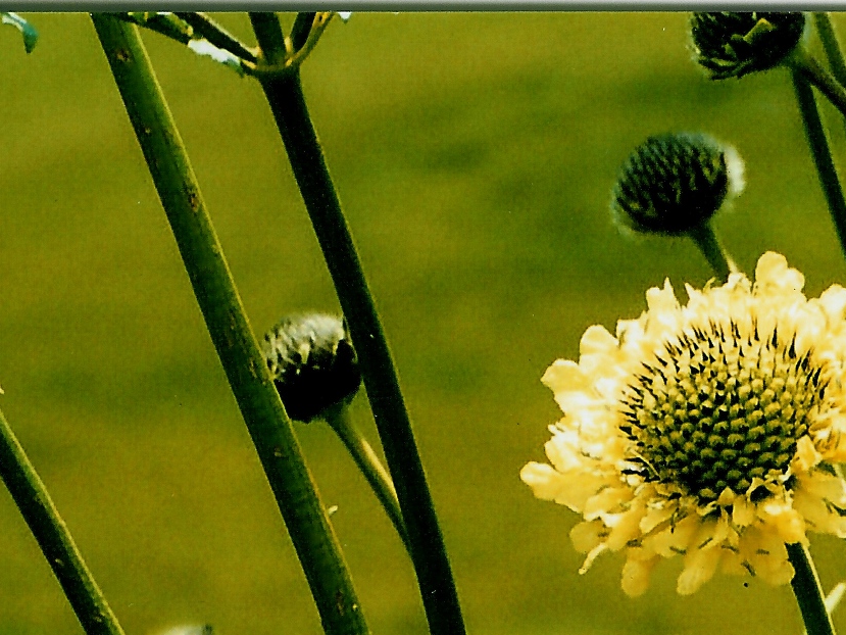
Input: What width must the gripper clear to close on the flower center disc (metres)?
Output: It's about 0.031 meters across.
